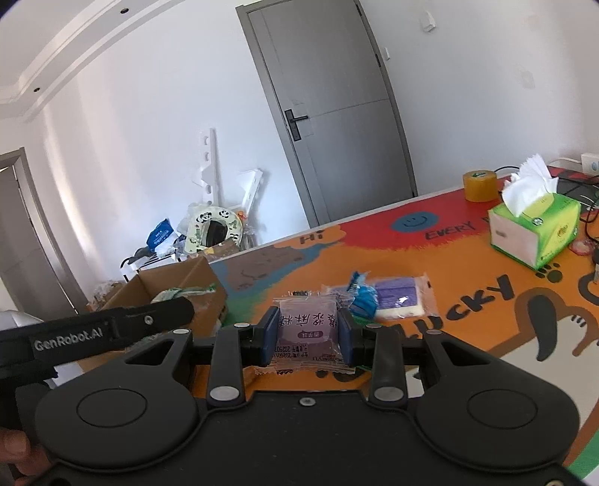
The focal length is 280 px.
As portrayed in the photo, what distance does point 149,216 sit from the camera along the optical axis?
2013 millimetres

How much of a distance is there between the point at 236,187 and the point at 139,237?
3.261 ft

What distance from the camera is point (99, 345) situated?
8.9cm

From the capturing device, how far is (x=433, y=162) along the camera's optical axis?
1539mm

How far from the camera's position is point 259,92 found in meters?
1.700

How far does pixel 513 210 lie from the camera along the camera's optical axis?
286 mm

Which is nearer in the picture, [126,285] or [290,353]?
[290,353]

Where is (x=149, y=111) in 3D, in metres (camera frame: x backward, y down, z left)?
(-1.685, -1.030, 1.206)

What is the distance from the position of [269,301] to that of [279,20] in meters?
1.992

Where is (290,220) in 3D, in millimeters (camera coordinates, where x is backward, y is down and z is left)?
(-2072, -201, 133)

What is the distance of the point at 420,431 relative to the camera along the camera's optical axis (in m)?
0.043

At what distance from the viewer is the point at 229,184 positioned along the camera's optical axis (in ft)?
6.368

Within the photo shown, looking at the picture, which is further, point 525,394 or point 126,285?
point 126,285

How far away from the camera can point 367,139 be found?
1.863 meters

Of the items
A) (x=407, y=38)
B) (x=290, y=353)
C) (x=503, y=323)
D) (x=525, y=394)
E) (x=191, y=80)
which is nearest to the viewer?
(x=525, y=394)

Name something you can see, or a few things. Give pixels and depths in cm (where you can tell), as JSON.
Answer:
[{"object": "purple-and-white packet", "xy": [401, 299], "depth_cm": 28.8}, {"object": "small purple snack packet", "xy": [308, 329], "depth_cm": 12.6}, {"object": "blue wrapper", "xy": [361, 295], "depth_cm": 28.2}, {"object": "cardboard box", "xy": [210, 288]}]

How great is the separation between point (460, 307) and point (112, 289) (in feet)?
8.814

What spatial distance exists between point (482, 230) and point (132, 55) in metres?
2.478
